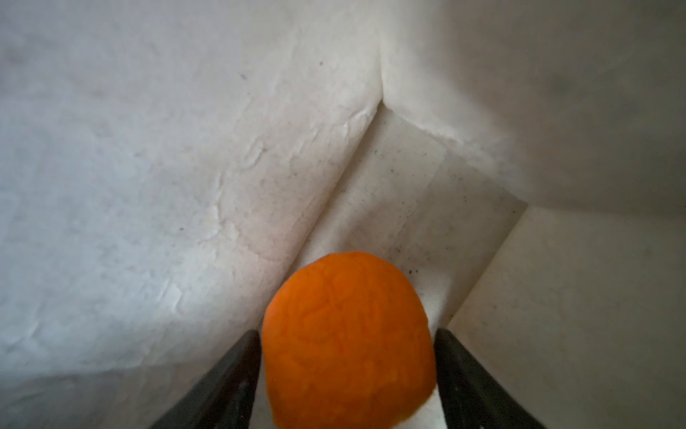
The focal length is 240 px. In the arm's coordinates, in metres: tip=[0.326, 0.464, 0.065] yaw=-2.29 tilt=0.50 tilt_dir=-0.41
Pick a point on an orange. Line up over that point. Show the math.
Orange: pixel (348, 349)
Going straight down, the gripper lands at: (344, 343)
Offset right in the picture ≈ 0.005 m
Offset up in the picture ≈ 0.010 m, ignoring height (the point only appears below the landing spot because of the viewpoint)
Picture right, in the arm's axes = (cos(yaw), sin(yaw)) = (cos(-2.29), sin(-2.29)) = (-0.659, -0.752)
Picture up, in the arm's axes = (-sin(yaw), cos(yaw)) = (0.752, -0.659)
Move = offset right × picture right + offset up × picture up = 0.005 × (-0.659, -0.752) + 0.010 × (0.752, -0.659) = (0.004, -0.010) m
Goal = tip + move = (0.326, 0.464) + (0.004, -0.010) = (0.330, 0.454) m
Distance to move = √(0.004² + (-0.010)²) = 0.011 m
Lined up before the move (within 0.02 m)? 0.011 < 0.02, so yes
